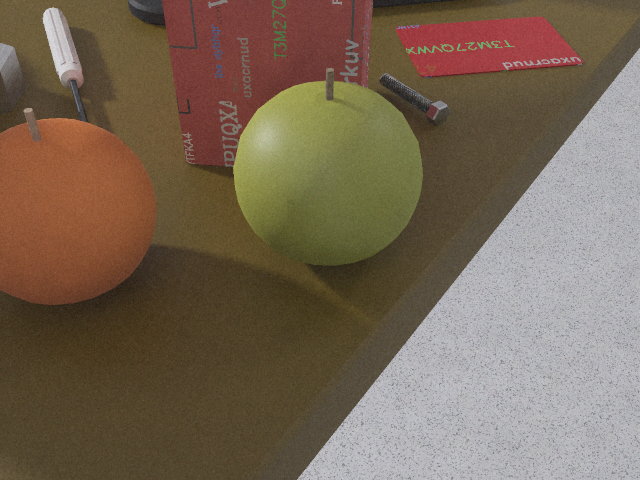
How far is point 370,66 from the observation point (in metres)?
0.360

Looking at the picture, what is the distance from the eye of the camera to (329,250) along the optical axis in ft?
0.747

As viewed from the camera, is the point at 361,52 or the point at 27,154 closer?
the point at 27,154

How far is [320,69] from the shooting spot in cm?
26.1

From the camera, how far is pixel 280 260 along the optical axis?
0.844 ft

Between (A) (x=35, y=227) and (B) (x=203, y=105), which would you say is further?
(B) (x=203, y=105)

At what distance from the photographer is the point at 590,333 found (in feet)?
4.146

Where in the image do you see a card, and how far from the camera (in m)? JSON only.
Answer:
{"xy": [486, 47], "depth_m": 0.374}

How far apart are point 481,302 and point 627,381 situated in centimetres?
27.7

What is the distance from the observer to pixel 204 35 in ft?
0.845

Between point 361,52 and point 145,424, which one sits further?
point 361,52

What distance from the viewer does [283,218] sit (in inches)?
8.74

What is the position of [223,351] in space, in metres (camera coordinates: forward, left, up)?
(0.227, 0.031, -0.035)

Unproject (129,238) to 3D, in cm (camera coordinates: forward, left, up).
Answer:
(22.0, 5.9, 0.0)

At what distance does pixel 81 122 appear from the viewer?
22.8cm

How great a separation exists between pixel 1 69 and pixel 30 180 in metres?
0.138

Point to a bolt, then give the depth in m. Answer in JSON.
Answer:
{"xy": [417, 100], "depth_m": 0.325}

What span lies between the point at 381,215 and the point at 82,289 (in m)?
0.095

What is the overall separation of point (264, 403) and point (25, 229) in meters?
0.085
